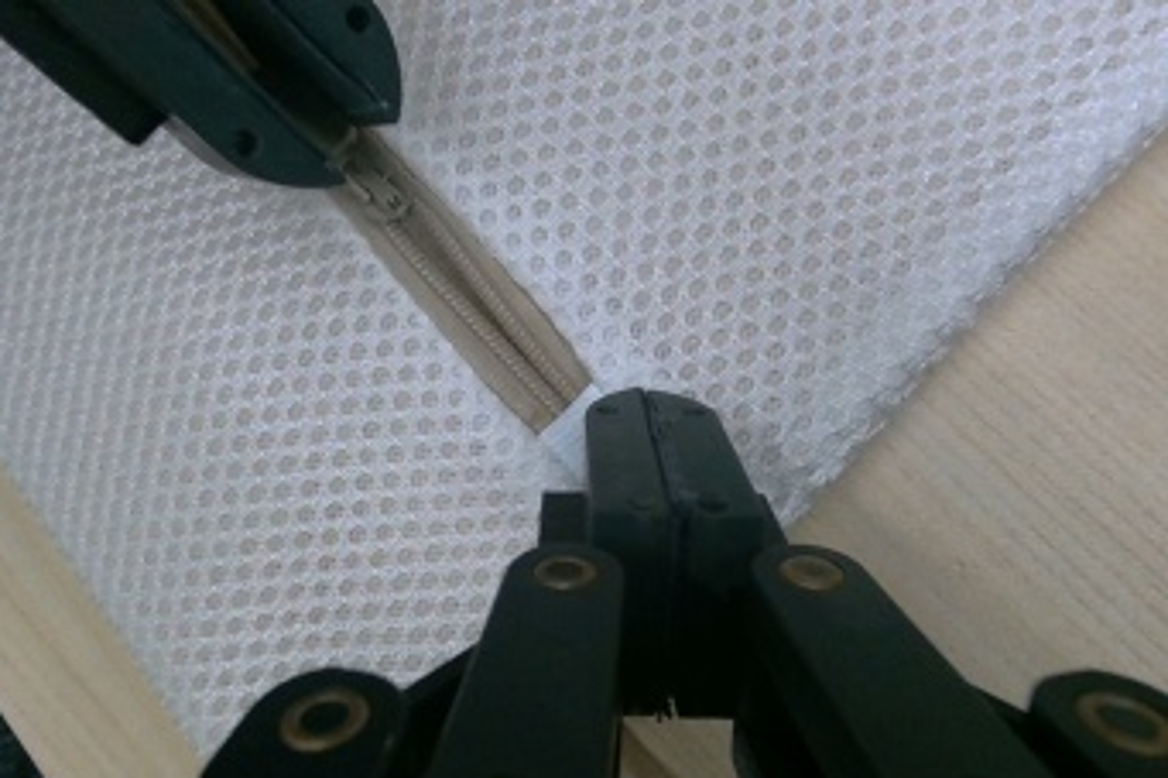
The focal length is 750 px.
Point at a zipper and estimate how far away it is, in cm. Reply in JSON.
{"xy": [467, 296], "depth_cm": 12.0}
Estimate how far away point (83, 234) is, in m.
0.134
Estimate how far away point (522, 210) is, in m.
0.119
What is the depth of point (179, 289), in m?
0.129
